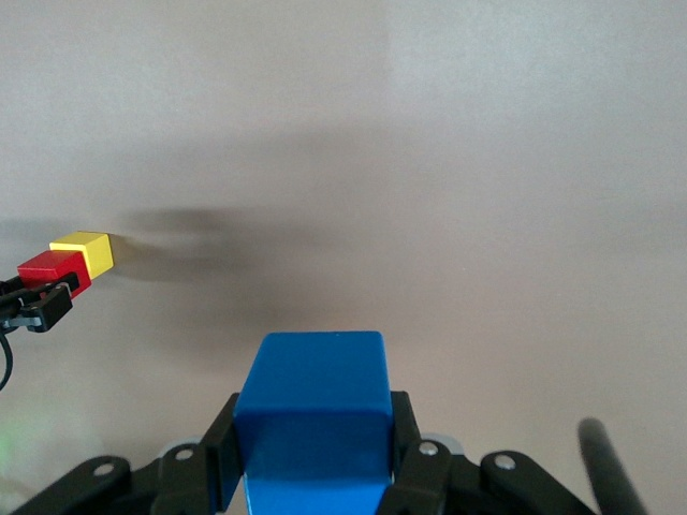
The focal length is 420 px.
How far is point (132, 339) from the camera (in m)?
0.631
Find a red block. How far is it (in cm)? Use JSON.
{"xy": [50, 265], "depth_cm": 48.3}
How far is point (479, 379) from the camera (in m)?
0.589
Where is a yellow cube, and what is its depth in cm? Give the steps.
Pixel: (91, 244)
Edges: (74, 233), (96, 276)
Span in pixels = sqrt((96 - 74)**2 + (276 - 233)**2) = 48 px
Real span ~ 6.6 cm
Distance from the camera = focal length * real span / span in pixels = 420 * 6.6 / 48 = 57.8 cm
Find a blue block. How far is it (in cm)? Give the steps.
Pixel: (313, 417)
Edges: (235, 423), (392, 423)
Span in pixels = 392 - 235 = 157 px
Real span ~ 4.9 cm
Distance from the camera = focal length * real span / span in pixels = 420 * 4.9 / 157 = 13.1 cm
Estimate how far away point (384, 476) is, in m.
0.133
